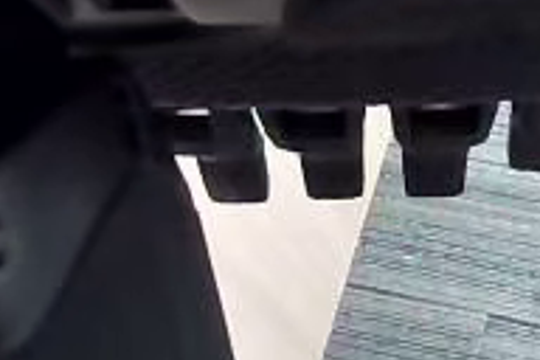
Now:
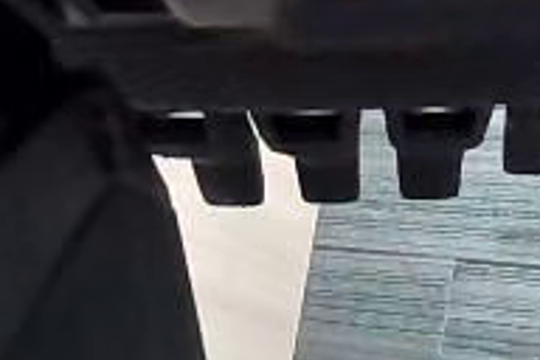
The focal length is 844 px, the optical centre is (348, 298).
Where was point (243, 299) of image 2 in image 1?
[283, 319]
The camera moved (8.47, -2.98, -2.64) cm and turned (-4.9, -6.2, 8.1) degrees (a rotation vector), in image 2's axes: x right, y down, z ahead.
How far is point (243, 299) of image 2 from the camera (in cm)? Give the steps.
Same point in image 1: (283, 319)
Lens distortion: small
With the camera's turn undone = (283, 319) rotated by (4.9, 6.2, -8.1) degrees = (373, 249)
Parallax in x = 373 - 243 = 130 px
Pixels from centre = 373 - 348 = 25 px
Depth = (focal length × move right - pixels from centre × move ahead) / parallax = (844 × 8.47 - 25 × (-2.64)) / 130 = (7148.68 - (-66)) / 130 = 7214.68 / 130 = 55.5 cm
